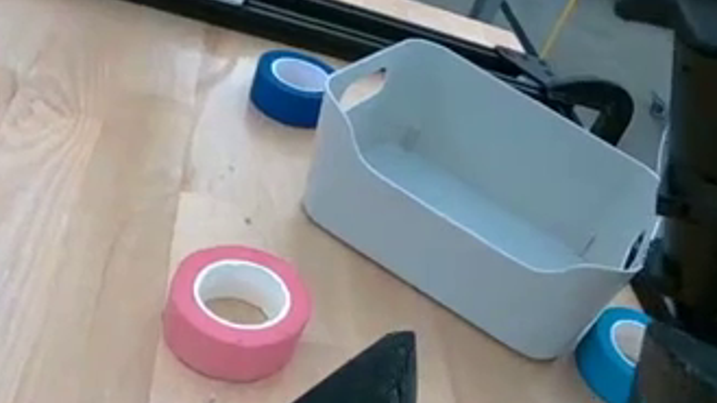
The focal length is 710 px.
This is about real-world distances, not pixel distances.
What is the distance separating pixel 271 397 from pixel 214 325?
4.1 centimetres

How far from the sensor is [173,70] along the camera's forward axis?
0.501m

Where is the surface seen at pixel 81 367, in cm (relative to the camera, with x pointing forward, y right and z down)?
(30.1, -11.1, 6.8)

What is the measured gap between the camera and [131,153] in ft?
1.373

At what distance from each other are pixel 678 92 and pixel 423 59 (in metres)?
0.262

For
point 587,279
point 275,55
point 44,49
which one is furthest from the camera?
point 275,55

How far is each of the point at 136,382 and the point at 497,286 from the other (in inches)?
7.00

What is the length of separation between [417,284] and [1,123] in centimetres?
23.9

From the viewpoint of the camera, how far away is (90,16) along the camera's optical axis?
20.56 inches

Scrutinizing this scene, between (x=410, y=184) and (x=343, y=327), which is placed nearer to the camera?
(x=343, y=327)

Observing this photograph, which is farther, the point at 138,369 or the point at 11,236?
the point at 11,236

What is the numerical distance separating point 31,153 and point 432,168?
0.813 ft

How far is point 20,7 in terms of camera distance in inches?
19.67

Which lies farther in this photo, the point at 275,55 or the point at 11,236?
the point at 275,55

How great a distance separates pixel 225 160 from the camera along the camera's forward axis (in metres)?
0.443

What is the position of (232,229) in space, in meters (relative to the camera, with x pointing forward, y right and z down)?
(0.395, -0.067, 0.016)

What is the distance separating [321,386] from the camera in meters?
0.084

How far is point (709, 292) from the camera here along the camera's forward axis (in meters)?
0.252

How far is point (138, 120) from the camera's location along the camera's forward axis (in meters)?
0.443

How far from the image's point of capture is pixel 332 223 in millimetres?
413

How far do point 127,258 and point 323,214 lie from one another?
0.110m

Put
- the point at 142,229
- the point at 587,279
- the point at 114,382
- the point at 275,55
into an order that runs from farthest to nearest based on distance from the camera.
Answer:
the point at 275,55, the point at 142,229, the point at 587,279, the point at 114,382

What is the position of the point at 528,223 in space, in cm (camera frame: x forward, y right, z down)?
(48.5, 12.1, 1.5)
